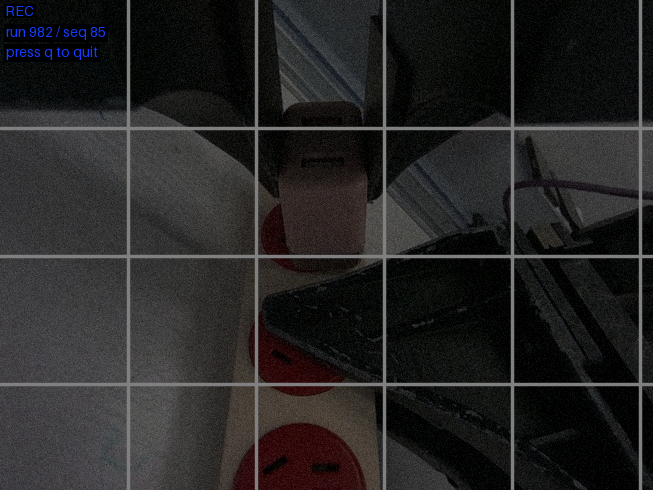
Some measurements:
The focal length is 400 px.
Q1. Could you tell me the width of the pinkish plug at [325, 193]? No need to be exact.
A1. The pinkish plug at [325, 193]: about 27 mm.

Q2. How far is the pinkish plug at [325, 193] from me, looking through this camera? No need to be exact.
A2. About 121 mm.

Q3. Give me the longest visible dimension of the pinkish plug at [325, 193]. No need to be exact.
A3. Roughly 56 mm.

